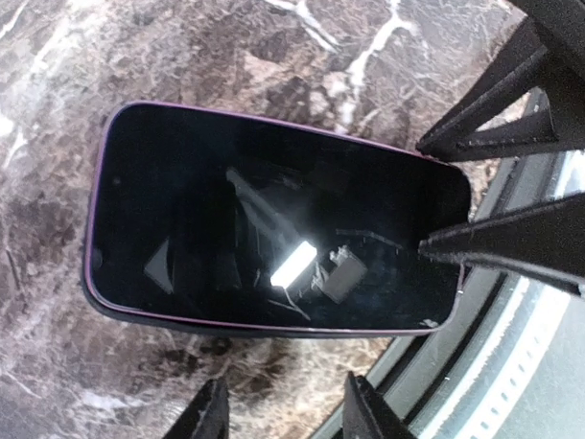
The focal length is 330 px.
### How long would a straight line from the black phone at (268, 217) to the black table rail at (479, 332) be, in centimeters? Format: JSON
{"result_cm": 13.6}

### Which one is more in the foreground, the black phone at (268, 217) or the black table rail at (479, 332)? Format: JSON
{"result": "black phone"}

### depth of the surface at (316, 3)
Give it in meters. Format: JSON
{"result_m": 0.137}

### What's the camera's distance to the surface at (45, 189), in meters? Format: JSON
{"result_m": 0.103}

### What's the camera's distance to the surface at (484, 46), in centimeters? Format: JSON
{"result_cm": 16.9}

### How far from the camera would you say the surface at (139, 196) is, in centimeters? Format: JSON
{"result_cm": 9.7}

